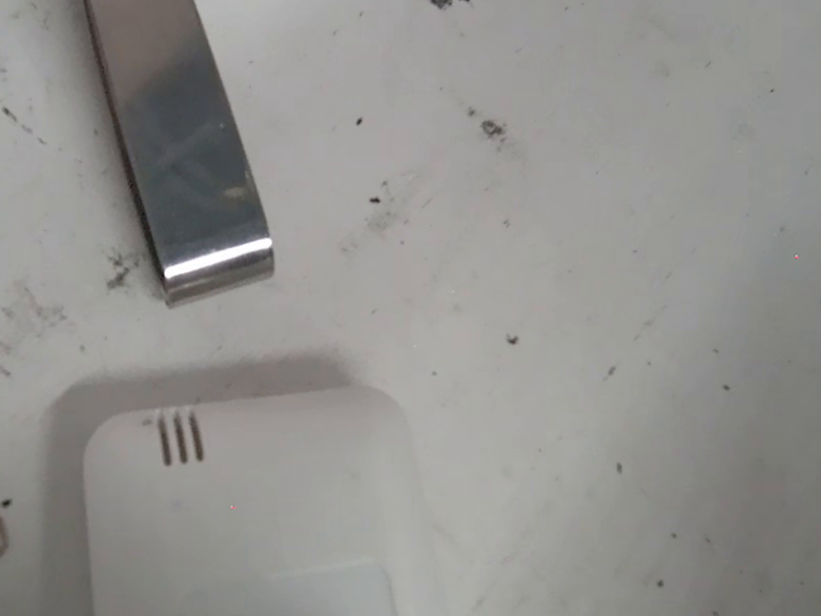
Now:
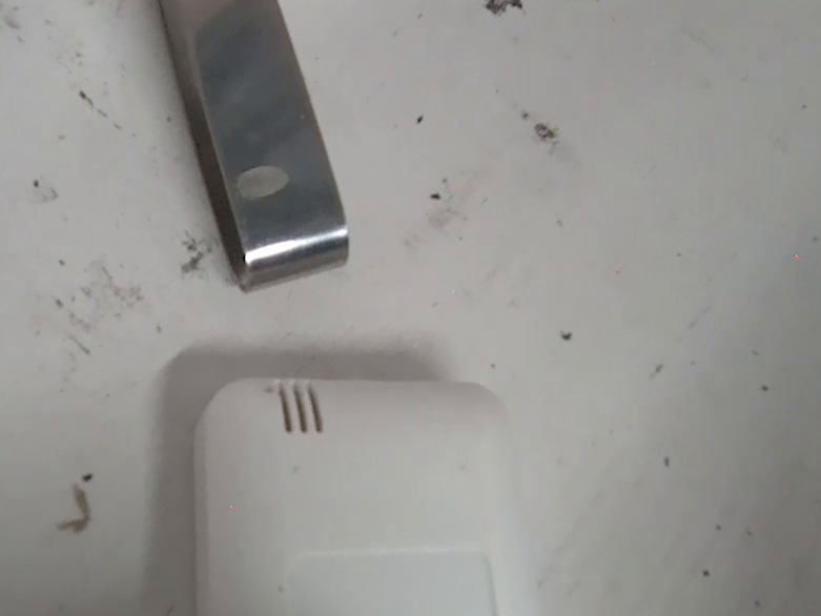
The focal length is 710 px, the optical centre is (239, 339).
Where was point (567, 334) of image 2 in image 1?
[513, 338]
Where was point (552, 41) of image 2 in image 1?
[501, 34]
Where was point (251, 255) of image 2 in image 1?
[170, 272]
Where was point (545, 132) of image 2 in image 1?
[492, 129]
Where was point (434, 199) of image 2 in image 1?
[374, 203]
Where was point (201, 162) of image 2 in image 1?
[126, 175]
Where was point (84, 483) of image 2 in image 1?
[3, 508]
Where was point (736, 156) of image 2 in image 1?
[697, 145]
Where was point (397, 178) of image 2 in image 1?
[335, 182]
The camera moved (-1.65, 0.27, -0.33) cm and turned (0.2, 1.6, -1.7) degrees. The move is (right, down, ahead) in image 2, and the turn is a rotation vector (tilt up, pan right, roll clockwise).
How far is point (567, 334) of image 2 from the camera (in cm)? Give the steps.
Same point in image 1: (513, 338)
Lens distortion: small
With the camera's turn undone = (513, 338) rotated by (-0.2, -1.6, 1.7) degrees = (490, 348)
Disparity in x = 490 − 567 = -77 px
Pixels from centre = 490 − 239 = 251 px
Depth = (focal length × move right − pixels from centre × move ahead) / disparity = (710 × (-1.65) − 251 × (-0.33)) / (-77) = (-1171.5 − (-82.83)) / (-77) = -1088.67 / (-77) = 14.1 cm
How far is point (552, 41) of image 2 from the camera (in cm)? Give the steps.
Same point in image 1: (501, 34)
Lens distortion: small, but non-square pixels can throw off triangulation
Depth ≈ 16.6 cm
